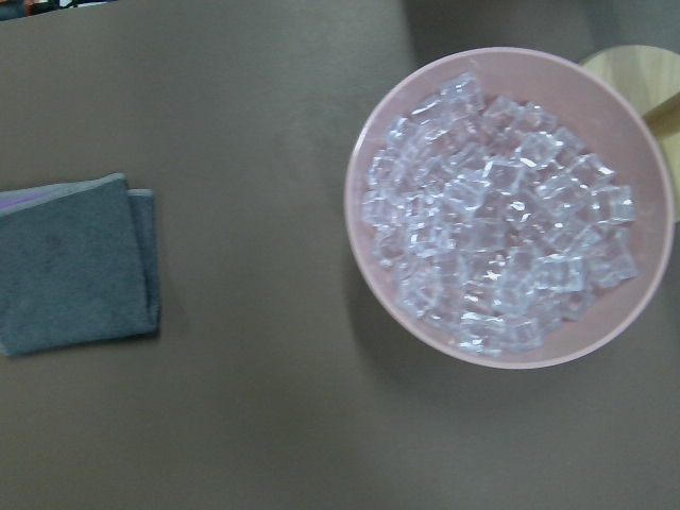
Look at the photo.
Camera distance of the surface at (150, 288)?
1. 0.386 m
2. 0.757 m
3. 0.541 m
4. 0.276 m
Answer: 1.
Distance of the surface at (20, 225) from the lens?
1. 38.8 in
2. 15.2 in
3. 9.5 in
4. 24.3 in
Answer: 2.
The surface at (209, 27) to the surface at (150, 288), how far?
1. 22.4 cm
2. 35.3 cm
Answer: 1.
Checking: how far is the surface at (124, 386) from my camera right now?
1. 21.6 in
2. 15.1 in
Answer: 2.
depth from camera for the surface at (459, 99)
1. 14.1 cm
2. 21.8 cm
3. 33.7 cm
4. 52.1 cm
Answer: 3.
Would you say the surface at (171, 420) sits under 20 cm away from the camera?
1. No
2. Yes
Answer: 1.
